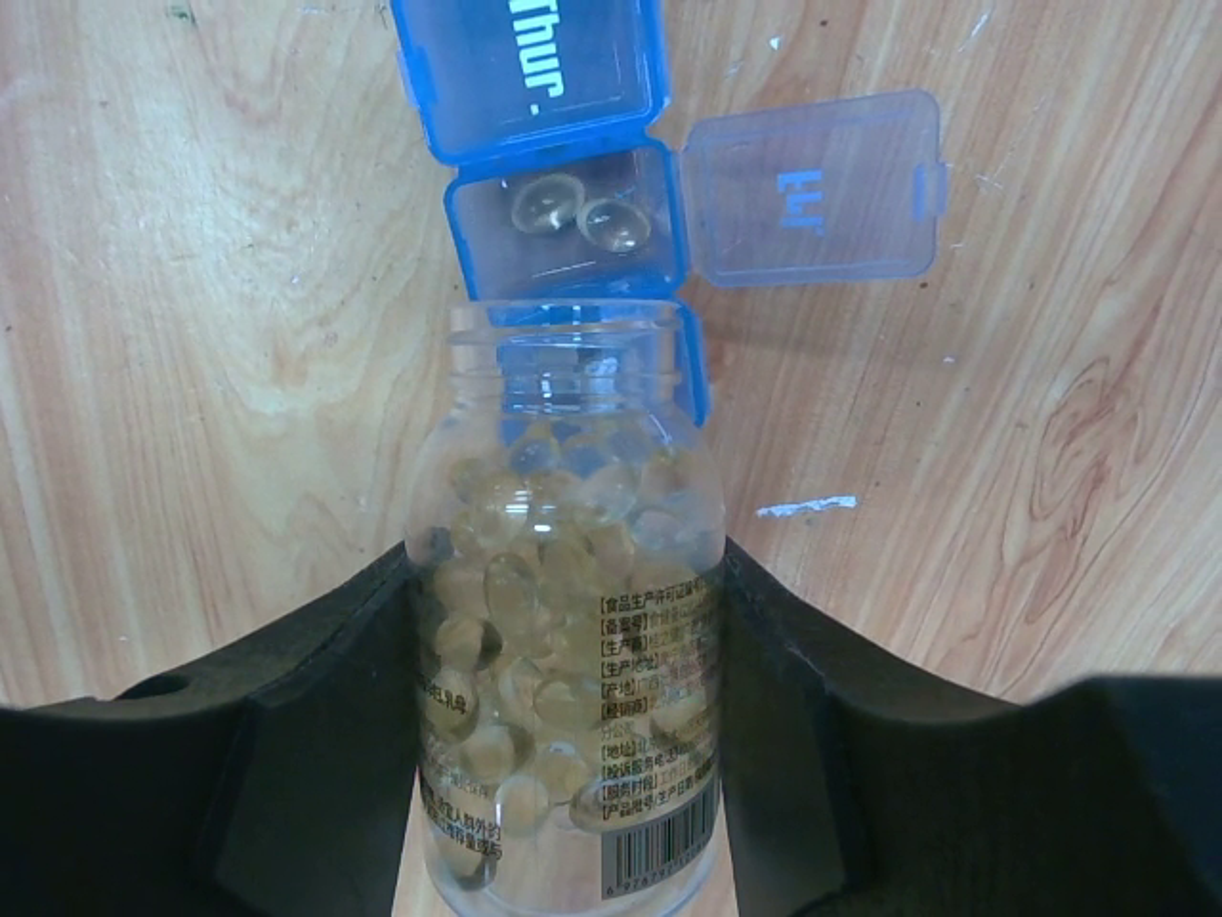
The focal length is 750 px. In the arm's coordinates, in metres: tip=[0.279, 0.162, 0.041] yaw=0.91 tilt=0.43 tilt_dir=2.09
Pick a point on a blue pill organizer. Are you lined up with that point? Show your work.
Blue pill organizer: pixel (825, 191)
Where the gripper would land: (573, 551)
Offset right in the picture ≈ 0.041 m
Offset up in the picture ≈ 0.068 m
Picture right, in the arm's axes = (cos(yaw), sin(yaw)) = (cos(0.91), sin(0.91)) = (0.614, 0.790)
Picture up, in the arm's axes = (-sin(yaw), cos(yaw)) = (-0.790, 0.614)
Move = offset right × picture right + offset up × picture up = 0.041 × (0.614, 0.790) + 0.068 × (-0.790, 0.614) = (-0.029, 0.074) m
New position = tip + move = (0.279, 0.162) + (-0.029, 0.074) = (0.250, 0.236) m
Distance to move = √((-0.029)² + 0.074²) = 0.079 m
Lined up (within 0.02 m)? 0.079 ≥ 0.02, so no
